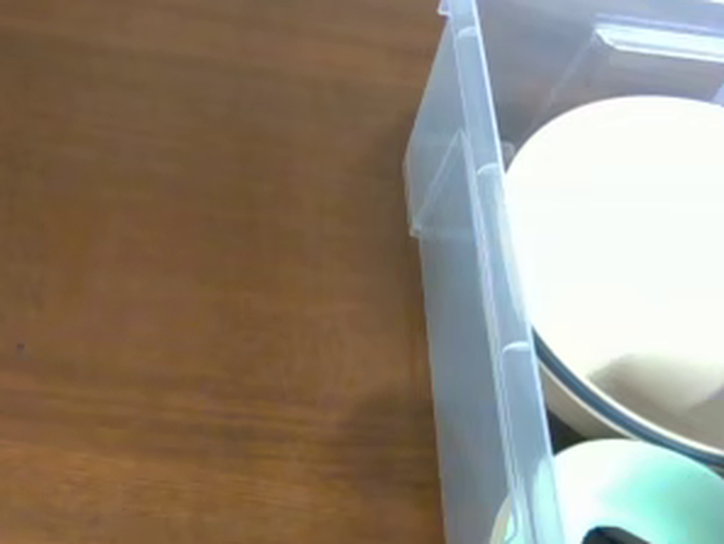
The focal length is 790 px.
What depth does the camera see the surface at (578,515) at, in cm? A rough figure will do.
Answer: Somewhere near 35 cm.
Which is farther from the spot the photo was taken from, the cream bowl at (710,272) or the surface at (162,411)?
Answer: Farther: the cream bowl at (710,272)
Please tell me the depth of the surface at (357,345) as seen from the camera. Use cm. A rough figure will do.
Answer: That's 43 cm.
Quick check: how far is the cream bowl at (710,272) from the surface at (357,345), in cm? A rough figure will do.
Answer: Roughly 21 cm in a straight line.
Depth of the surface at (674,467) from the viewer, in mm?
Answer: The surface at (674,467) sits about 362 mm away.
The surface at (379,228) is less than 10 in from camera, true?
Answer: no
